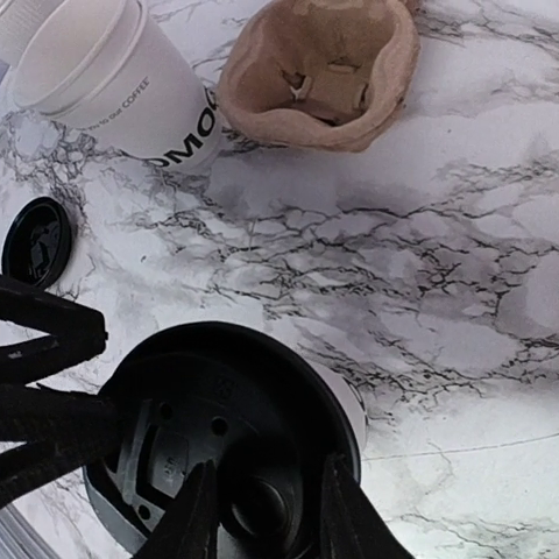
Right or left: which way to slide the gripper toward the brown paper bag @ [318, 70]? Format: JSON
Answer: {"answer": "right"}
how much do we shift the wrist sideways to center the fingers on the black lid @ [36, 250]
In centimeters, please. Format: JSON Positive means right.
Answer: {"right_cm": -20.6}
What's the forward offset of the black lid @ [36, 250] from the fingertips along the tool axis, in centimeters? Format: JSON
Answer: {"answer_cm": 24.1}
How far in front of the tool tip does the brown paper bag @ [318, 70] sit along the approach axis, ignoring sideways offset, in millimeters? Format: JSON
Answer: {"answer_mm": 206}
